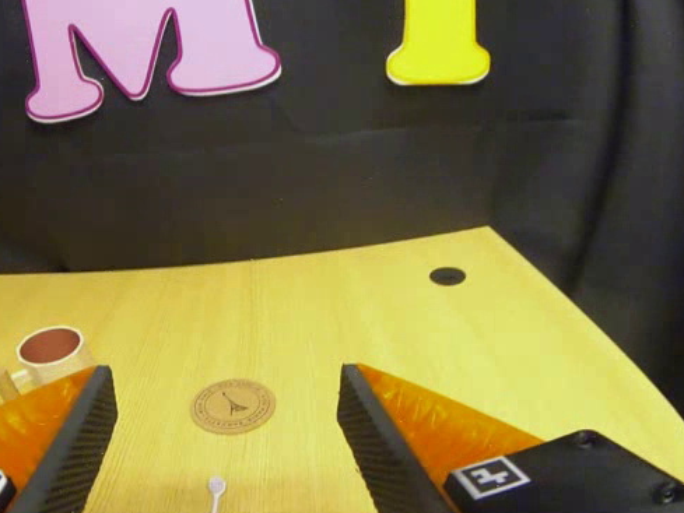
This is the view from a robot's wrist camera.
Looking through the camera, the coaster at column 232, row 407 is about 0.441 m away.
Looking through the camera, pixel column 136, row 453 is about 0.370 m away.
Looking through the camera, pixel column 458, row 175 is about 0.705 m away.
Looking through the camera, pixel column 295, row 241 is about 0.724 m away.
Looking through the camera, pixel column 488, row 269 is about 0.672 m away.
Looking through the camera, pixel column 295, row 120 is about 0.596 m away.
